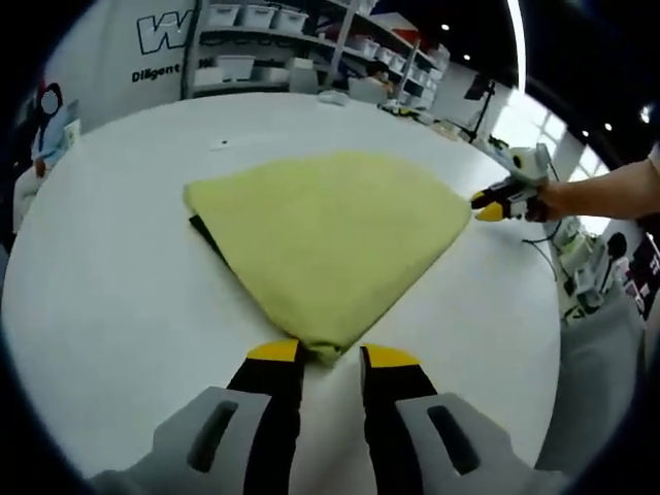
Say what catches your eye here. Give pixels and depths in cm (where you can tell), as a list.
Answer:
- yellow garment (330, 231): 19.2 cm
- white table (114, 299)

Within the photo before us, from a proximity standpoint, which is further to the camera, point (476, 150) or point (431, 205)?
point (476, 150)

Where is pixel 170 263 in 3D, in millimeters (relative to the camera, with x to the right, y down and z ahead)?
(-125, 13, 133)

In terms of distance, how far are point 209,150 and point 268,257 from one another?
0.23 metres

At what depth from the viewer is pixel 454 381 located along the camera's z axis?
12.1cm

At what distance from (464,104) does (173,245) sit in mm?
5515

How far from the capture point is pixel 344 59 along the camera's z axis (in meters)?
2.40

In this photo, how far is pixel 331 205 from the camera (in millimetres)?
220

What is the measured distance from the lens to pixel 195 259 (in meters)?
0.14

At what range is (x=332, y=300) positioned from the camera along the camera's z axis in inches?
5.64

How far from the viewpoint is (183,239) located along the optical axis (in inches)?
5.94

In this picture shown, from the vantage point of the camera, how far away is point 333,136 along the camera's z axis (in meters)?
0.41

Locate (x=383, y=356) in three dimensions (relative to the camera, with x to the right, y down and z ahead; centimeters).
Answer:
(2.3, 5.0, 9.0)

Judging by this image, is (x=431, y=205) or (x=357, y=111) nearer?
(x=431, y=205)

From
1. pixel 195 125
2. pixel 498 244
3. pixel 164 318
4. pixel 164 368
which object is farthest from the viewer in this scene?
pixel 195 125

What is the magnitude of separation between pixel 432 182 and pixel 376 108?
96.4 centimetres

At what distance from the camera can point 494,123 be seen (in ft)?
11.62

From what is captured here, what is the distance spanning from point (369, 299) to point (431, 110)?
542.8cm
